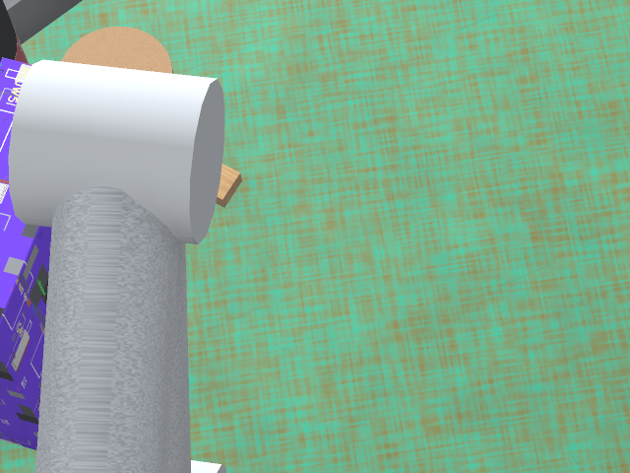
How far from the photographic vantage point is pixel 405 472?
1.18 m

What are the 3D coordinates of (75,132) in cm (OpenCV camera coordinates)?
(-10.7, -4.6, 80.3)

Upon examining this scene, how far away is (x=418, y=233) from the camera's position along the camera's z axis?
125.0 cm

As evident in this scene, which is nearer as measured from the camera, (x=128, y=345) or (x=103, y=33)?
(x=128, y=345)

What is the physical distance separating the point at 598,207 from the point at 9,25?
1.382 feet

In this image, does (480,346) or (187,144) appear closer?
(187,144)

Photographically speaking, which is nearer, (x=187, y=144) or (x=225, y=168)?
(x=187, y=144)

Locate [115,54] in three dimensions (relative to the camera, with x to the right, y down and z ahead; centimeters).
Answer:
(-14.6, -13.3, 132.1)

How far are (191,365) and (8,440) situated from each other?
131 millimetres

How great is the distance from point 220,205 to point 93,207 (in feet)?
1.52

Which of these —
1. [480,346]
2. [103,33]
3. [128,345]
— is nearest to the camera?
[128,345]

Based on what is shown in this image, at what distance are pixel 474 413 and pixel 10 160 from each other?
47.9cm

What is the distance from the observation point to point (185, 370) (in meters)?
0.91

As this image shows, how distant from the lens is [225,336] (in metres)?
1.23

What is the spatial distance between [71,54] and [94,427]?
0.59 m

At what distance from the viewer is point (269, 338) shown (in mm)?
1224

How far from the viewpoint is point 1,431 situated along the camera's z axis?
1182mm

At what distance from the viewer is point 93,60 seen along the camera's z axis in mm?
1321

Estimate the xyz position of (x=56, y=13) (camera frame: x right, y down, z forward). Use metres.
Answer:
(-0.191, -0.165, 1.337)

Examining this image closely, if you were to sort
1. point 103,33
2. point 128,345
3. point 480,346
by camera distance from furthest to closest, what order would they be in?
point 103,33
point 480,346
point 128,345

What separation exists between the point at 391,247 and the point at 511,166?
10.5 centimetres

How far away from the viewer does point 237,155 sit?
128.5cm

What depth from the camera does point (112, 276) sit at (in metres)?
0.80
